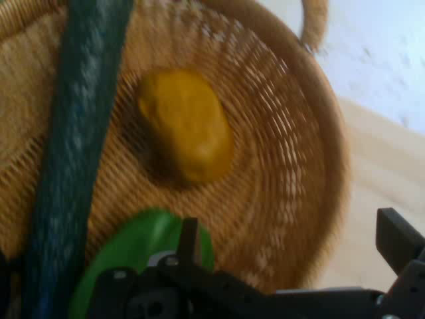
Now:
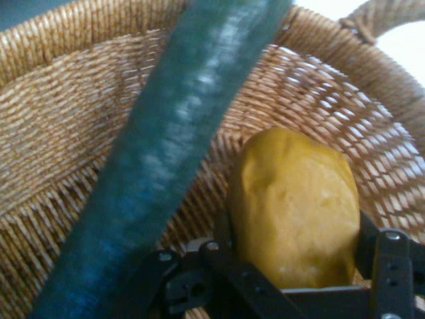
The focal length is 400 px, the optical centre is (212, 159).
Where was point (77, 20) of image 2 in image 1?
[10, 15]
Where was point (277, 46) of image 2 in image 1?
[157, 0]
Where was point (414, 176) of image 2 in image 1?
[272, 66]
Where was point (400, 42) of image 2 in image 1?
out of view
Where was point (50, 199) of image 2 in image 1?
[29, 147]
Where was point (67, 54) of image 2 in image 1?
[10, 40]
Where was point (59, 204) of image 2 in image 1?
[37, 149]
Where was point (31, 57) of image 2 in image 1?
out of view
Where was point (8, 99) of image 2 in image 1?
out of view
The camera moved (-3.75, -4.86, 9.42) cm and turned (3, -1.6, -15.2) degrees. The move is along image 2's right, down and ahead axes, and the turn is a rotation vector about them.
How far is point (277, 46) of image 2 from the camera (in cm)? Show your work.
In image 1: (157, 0)
Lens distortion: small
Without the rotation = (157, 0) rotated by (-3, 1.6, 15.2) degrees = (209, 17)
Parallax in x = 209 - 277 = -68 px
Pixels from centre = 209 - 212 = -3 px
Depth = (focal length * move right - pixels from centre * move ahead) / parallax = (400 * (-3.75) - (-3) * 9.42) / (-68) = (-1500 - (-28.26)) / (-68) = -1471.74 / (-68) = 21.6 cm
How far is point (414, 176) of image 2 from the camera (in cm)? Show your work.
In image 1: (272, 66)
Lens distortion: small
Without the rotation = (272, 66) rotated by (-3, 1.6, 15.2) degrees = (302, 107)
Parallax in x = 302 - 414 = -112 px
Pixels from centre = 302 - 212 = 90 px
Depth = (focal length * move right - pixels from centre * move ahead) / parallax = (400 * (-3.75) - 90 * 9.42) / (-112) = (-1500 - 847.8) / (-112) = -2347.8 / (-112) = 21.0 cm
